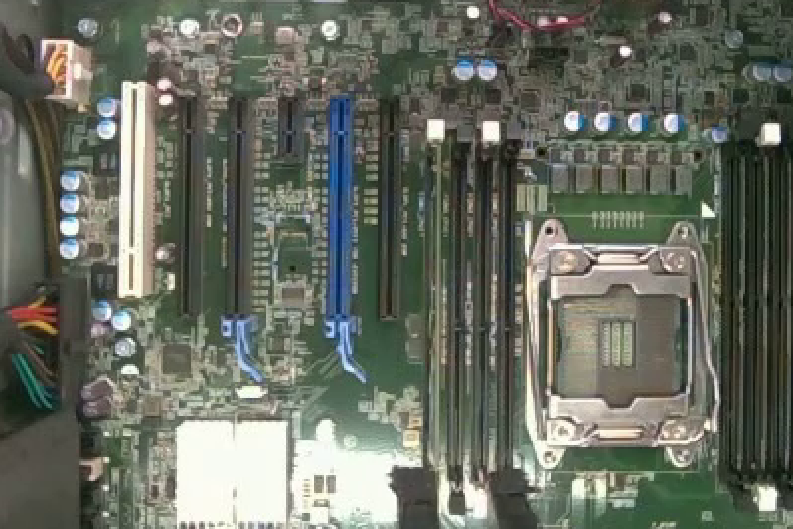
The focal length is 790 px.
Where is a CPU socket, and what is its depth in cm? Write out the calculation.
Location: (621, 372)
Endpoints: (622, 243), (622, 446)
Size in the image = 446 − 243 = 203 px
True size ≈ 8.4 cm
Distance = focal length × true size ÷ size in the image = 790 × 8.4 ÷ 203 = 32.7 cm
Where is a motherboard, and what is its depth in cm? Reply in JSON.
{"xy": [378, 235], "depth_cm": 32.5}
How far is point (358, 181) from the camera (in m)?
0.326
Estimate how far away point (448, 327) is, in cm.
32.5
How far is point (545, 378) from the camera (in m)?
0.325
